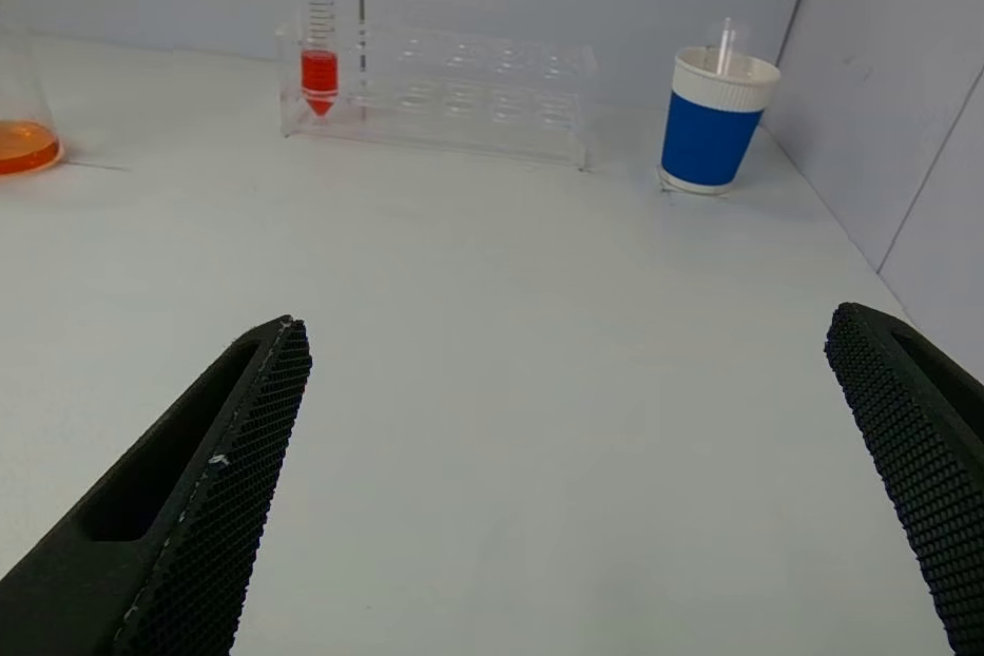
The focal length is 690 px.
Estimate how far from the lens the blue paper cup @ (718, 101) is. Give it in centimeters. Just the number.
47.6

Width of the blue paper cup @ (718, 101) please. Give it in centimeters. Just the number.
6.3

